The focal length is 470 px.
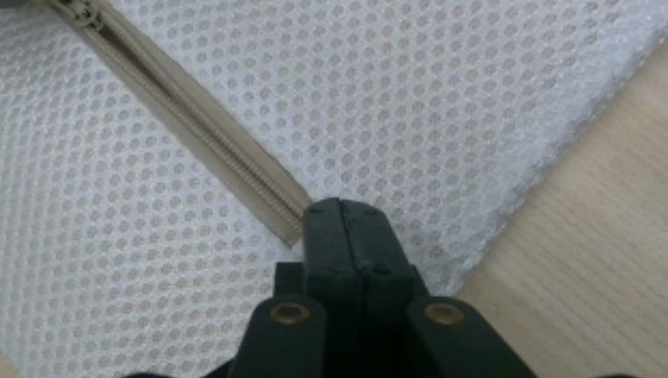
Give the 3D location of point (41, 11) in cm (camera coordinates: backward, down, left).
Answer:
(-13.1, -5.1, 8.4)

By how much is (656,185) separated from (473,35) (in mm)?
53

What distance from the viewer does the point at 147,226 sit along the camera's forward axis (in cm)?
11.6

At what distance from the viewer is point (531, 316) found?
106 millimetres

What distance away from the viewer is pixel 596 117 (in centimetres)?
11.2

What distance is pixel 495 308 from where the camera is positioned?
10.7 cm

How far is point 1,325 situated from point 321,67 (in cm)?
10.9

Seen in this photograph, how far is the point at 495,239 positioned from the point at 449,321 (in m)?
0.05

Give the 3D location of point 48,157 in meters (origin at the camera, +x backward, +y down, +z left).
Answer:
(-0.123, -0.009, 0.078)

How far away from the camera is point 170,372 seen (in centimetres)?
11.0

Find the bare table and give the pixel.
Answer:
[643,237]

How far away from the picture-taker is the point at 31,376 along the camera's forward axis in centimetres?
11.4

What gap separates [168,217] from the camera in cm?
11.6

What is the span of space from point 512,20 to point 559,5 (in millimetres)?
11

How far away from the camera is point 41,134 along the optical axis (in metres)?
0.12

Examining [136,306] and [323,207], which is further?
[136,306]

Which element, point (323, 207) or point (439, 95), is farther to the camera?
point (439, 95)
